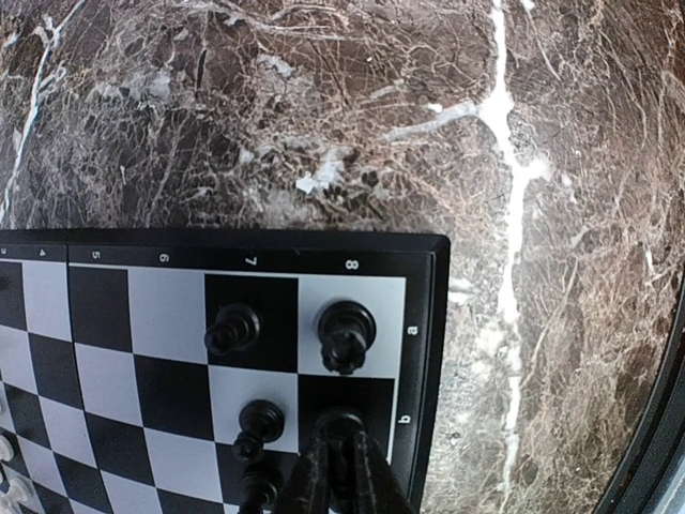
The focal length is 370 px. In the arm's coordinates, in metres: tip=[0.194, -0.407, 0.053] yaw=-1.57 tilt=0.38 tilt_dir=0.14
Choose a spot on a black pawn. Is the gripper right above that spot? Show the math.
Black pawn: pixel (262, 420)
Spot straight below the gripper: (342, 453)
Error right in the image ≈ -0.027 m
Error up in the image ≈ 0.000 m
Image right, in the arm's axes = (cos(yaw), sin(yaw)) = (cos(-1.57), sin(-1.57)) = (0.001, -1.000)
Image up, in the arm's axes = (-sin(yaw), cos(yaw)) = (1.000, 0.001)
Move = error right · image right + error up · image up = -0.027 · (0.001, -1.000) + 0.000 · (1.000, 0.001) = (0.000, 0.027) m
Goal = tip + move = (0.194, -0.407) + (0.000, 0.027) = (0.194, -0.380) m
Length of the move = √(0.000² + 0.027²) = 0.027 m
Lined up (within 0.02 m)? 0.027 ≥ 0.02, so no
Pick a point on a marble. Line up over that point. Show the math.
Marble: pixel (512, 127)
Spot straight below the gripper: (342, 453)
Error right in the image ≈ 0.064 m
Error up in the image ≈ 0.100 m
Image right, in the arm's axes = (cos(yaw), sin(yaw)) = (cos(-1.57), sin(-1.57)) = (0.001, -1.000)
Image up, in the arm's axes = (-sin(yaw), cos(yaw)) = (1.000, 0.001)
Move = error right · image right + error up · image up = 0.064 · (0.001, -1.000) + 0.100 · (1.000, 0.001) = (0.100, -0.064) m
Goal = tip + move = (0.194, -0.407) + (0.100, -0.064) = (0.294, -0.471) m
Length of the move = √(0.100² + (-0.064)²) = 0.119 m
Lined up to begin with (within 0.02 m)? 0.119 ≥ 0.02, so no
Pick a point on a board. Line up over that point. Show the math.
Board: pixel (120, 407)
Spot straight below the gripper: (342, 453)
Error right in the image ≈ -0.090 m
Error up in the image ≈ -0.006 m (as if seen from straight overhead; perspective puts the point's pixel above the landing spot)
Image right, in the arm's axes = (cos(yaw), sin(yaw)) = (cos(-1.57), sin(-1.57)) = (0.001, -1.000)
Image up, in the arm's axes = (-sin(yaw), cos(yaw)) = (1.000, 0.001)
Move = error right · image right + error up · image up = -0.090 · (0.001, -1.000) + (-0.006) · (1.000, 0.001) = (-0.006, 0.090) m
Goal = tip + move = (0.194, -0.407) + (-0.006, 0.090) = (0.188, -0.317) m
Length of the move = √((-0.006)² + 0.090²) = 0.090 m
Lined up to begin with (within 0.02 m)? 0.090 ≥ 0.02, so no
